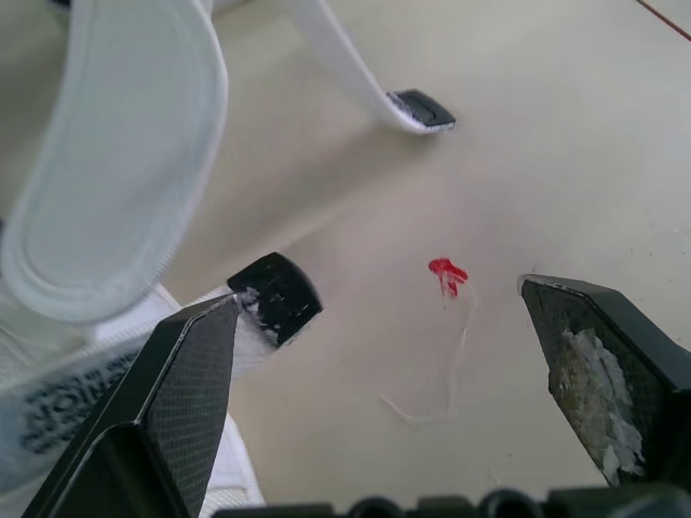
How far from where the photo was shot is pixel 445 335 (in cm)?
11.9

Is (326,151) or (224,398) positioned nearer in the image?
(224,398)

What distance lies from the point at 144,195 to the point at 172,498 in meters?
0.065

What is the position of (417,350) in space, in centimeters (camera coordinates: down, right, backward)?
(2.5, 2.0, -11.9)

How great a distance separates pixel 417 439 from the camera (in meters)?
0.111

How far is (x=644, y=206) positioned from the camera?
124 millimetres

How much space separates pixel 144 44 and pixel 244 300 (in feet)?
0.226

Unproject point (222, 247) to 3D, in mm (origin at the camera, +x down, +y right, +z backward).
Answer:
(-4, -39, -135)

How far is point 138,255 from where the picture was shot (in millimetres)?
94

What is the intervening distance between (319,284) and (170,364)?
6.4cm

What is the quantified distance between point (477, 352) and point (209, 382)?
0.235 ft

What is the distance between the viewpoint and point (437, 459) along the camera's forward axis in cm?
10.9

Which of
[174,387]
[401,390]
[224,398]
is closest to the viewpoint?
[174,387]

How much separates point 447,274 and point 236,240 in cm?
6.7

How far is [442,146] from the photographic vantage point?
140mm

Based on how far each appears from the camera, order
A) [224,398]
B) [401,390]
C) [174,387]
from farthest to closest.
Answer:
[401,390] → [224,398] → [174,387]

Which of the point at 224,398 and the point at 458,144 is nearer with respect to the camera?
the point at 224,398

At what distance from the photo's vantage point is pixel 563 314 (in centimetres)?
8.5

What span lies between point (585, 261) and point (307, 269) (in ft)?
0.268

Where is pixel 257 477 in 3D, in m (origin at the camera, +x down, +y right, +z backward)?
(0.059, -0.024, -0.113)

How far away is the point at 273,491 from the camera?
112 mm

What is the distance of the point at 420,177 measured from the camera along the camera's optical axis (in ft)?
0.450
